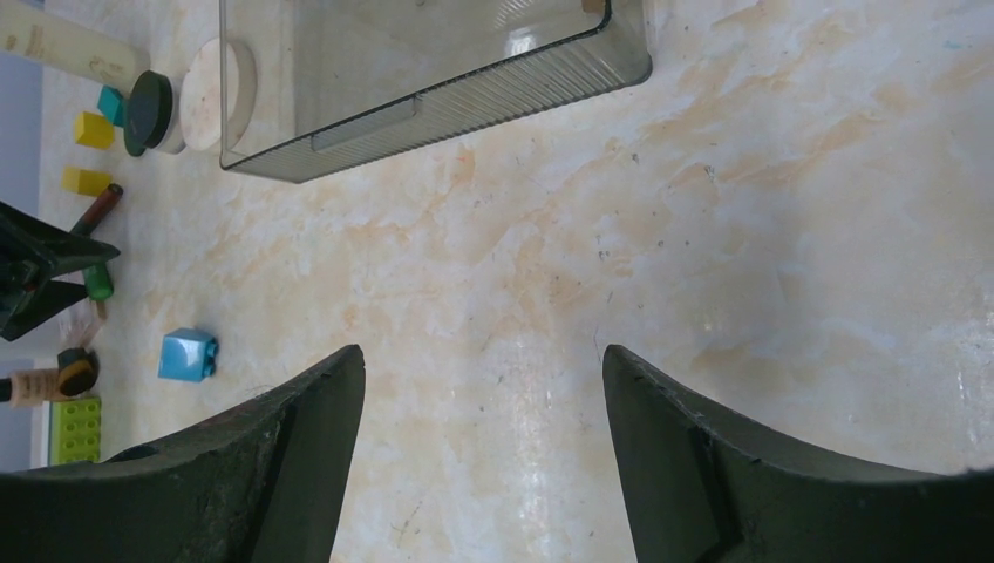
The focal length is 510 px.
What's the approach-axis offset to the blue cube at (188, 364) from the fingertips?
A. 4.4 inches
B. 9.1 inches

A. 4.4 inches

Does reaching the blue cube at (188, 364) mean moving the hand left or right?
A. left
B. right

A. left

